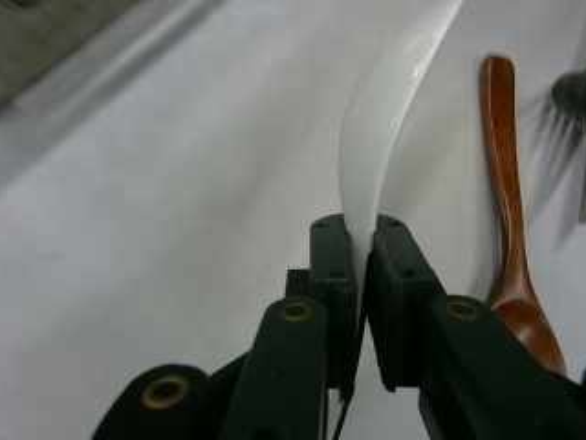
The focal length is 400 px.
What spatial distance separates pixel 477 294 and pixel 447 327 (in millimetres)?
110

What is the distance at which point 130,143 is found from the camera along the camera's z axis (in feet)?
0.53

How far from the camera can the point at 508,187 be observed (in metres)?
0.17

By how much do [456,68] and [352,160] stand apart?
0.426 ft

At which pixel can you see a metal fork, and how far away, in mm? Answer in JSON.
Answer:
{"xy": [568, 101], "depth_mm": 185}

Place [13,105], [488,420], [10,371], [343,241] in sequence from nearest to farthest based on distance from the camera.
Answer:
1. [488,420]
2. [343,241]
3. [10,371]
4. [13,105]

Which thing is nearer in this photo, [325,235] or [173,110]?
[325,235]

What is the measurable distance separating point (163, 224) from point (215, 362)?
55mm

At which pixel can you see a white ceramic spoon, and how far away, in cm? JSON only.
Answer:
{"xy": [387, 129], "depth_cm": 9.6}

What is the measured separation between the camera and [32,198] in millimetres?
152

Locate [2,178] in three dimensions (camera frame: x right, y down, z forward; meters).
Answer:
(-0.107, -0.015, 0.153)

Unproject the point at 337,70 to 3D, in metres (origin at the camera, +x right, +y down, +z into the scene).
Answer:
(0.021, -0.069, 0.181)

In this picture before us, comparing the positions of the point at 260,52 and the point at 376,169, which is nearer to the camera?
the point at 376,169

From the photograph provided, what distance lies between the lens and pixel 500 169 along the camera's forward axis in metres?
0.17

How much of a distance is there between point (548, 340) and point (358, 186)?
11.6cm

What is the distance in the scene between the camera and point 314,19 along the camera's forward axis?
0.19 m

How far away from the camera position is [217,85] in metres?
0.17

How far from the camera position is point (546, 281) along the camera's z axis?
0.17m

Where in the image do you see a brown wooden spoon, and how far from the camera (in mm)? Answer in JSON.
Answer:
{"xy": [506, 195], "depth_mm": 169}

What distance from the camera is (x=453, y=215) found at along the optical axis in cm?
16.9
